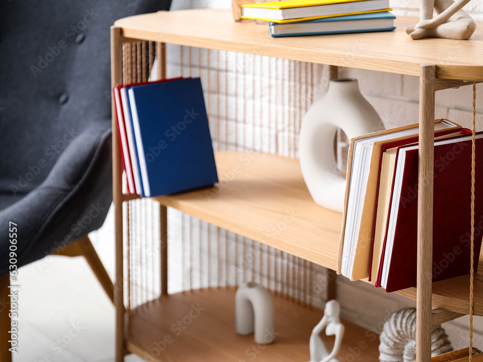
Is it the case that the white ceramic vase at column 323, row 137 lies farther from the camera than the vertical wooden post at column 163, row 209? Answer yes or no.
=> No.
What is the direct line distance between point column 72, row 96 and point column 168, row 116 (metres)?
=> About 0.41 metres.
How far do you reckon the red book at column 442, row 211 is from the blue hardcover book at column 335, row 24 (metres)?
=> About 0.34 metres.
What's the depth of the abstract figurine at column 254, row 313 in this frame (metres)?
=> About 1.73 metres.
